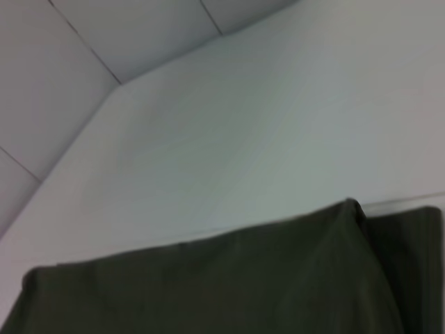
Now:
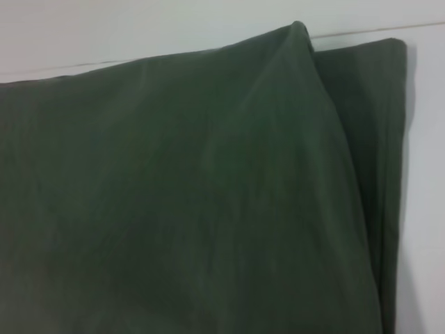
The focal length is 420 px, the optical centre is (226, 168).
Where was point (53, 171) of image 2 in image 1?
[173, 321]
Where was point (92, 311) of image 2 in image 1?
out of view
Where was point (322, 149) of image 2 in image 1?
[376, 299]
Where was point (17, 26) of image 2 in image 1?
[150, 205]
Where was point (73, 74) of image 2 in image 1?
[189, 241]
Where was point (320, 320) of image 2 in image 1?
out of view
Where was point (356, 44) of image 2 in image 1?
[402, 209]
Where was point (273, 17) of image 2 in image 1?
[336, 189]
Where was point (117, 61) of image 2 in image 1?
[220, 229]
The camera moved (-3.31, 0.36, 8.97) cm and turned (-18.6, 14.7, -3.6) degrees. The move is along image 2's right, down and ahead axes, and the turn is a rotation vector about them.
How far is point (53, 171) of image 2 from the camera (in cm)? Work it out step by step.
In image 1: (173, 321)
Lens distortion: small
Corrected for the turn = (173, 321) rotated by (18.6, -14.7, 3.6) degrees = (58, 176)
Shift in x = 58 − 53 = 5 px, too small to triangulate
Depth ≈ 32.4 cm
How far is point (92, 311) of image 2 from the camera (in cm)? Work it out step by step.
In image 1: out of view, so can't triangulate
Depth ≈ 25.2 cm
